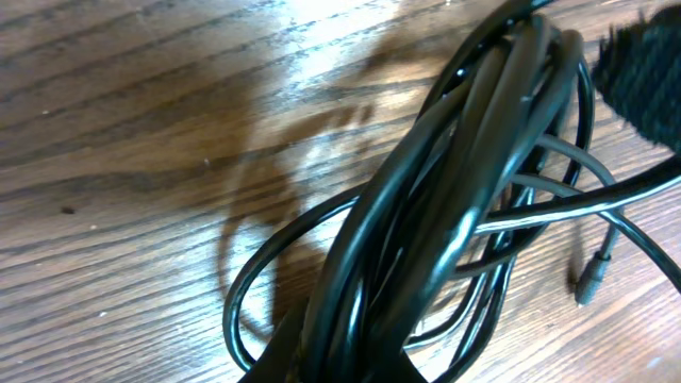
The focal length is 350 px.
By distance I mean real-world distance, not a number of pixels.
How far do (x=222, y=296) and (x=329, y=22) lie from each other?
9.0 centimetres

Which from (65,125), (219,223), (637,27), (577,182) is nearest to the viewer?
(637,27)

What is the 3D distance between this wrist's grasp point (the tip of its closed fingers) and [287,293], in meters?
0.032

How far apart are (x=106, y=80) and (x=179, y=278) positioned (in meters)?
0.059

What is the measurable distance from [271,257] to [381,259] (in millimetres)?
54

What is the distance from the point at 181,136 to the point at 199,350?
76mm

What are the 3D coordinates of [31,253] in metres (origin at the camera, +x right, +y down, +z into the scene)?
(-0.082, 0.016, 0.090)

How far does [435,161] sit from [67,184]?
0.090 m

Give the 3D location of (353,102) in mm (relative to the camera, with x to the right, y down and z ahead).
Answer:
(4, -27, 103)

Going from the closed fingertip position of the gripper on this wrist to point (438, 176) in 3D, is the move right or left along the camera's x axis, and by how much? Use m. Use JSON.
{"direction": "right", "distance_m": 0.017}

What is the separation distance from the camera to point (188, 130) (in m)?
0.091

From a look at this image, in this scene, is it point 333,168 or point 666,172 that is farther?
point 333,168

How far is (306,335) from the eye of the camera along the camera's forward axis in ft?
0.214

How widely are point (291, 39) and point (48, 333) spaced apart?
0.109 m

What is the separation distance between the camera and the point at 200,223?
0.335ft

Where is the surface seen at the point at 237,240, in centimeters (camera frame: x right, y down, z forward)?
(-3.2, 1.5, 10.8)

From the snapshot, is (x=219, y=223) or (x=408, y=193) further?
(x=219, y=223)

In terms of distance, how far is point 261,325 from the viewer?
124 mm

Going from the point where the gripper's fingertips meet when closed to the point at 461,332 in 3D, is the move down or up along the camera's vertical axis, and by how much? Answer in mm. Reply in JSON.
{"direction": "down", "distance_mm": 32}

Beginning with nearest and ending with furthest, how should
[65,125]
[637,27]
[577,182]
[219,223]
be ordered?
[637,27]
[65,125]
[219,223]
[577,182]

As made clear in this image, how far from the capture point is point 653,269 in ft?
0.665

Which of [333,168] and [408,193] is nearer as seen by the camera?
[408,193]

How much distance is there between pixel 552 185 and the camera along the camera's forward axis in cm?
10.5

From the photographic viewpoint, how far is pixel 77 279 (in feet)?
0.317

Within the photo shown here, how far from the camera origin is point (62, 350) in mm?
103

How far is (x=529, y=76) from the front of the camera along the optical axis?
0.186 ft

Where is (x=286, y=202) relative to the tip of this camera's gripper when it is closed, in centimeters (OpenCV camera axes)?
(-1.6, -3.1, 1.4)
